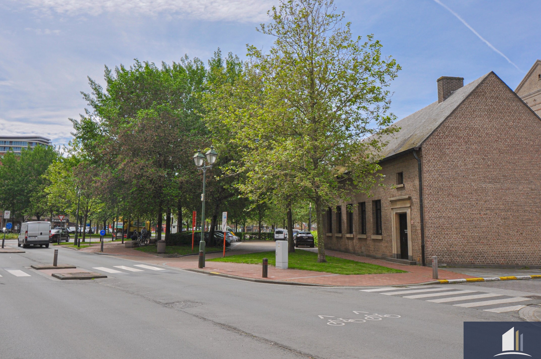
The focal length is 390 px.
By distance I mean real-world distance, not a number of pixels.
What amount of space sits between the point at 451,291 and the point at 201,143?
19.5 m

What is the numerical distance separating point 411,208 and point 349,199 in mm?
3644

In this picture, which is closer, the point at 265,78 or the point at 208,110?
the point at 265,78

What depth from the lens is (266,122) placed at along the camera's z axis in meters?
19.6

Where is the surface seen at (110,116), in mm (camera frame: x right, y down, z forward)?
(-12287, -4840, 30113)

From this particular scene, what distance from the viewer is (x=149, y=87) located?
104 ft

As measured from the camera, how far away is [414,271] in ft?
60.3

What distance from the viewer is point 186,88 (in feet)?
106

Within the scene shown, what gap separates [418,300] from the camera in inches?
421

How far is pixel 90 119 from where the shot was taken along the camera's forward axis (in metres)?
32.7

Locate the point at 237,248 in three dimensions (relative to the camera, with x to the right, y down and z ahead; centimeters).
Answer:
(-283, 588, 3328)

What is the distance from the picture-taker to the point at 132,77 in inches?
1237

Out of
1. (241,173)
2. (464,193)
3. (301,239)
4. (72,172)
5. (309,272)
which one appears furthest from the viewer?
(301,239)

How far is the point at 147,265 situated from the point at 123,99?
16977mm

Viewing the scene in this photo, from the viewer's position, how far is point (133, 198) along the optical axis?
91.4 feet

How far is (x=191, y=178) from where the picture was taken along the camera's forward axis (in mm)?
27071

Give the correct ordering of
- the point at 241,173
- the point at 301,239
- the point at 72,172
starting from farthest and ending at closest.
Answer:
the point at 301,239
the point at 72,172
the point at 241,173

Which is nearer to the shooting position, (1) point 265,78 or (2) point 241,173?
(1) point 265,78

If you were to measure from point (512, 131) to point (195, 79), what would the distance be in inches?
945

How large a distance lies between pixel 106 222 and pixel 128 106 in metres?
38.7

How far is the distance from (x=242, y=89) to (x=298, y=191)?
9421 mm

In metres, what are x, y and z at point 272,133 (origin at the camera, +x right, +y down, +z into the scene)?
(0.10, -2.38, 20.15)
